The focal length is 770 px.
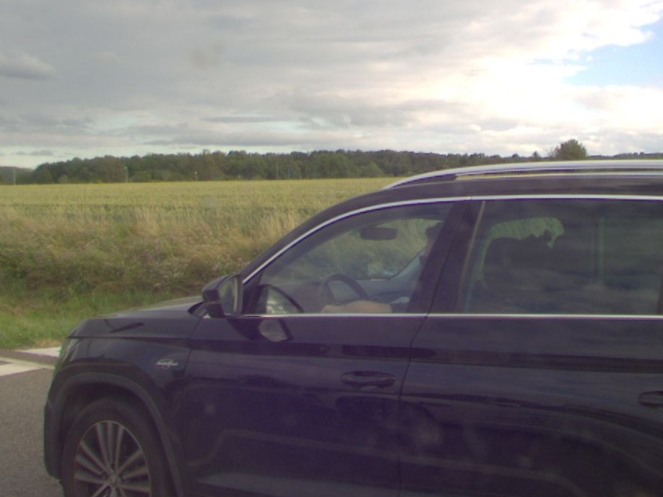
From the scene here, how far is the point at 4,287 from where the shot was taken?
16248mm

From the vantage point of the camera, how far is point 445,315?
404 centimetres

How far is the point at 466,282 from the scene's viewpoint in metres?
2.50

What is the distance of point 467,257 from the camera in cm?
268

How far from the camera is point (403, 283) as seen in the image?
442cm

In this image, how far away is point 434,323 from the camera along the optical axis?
13.9 ft
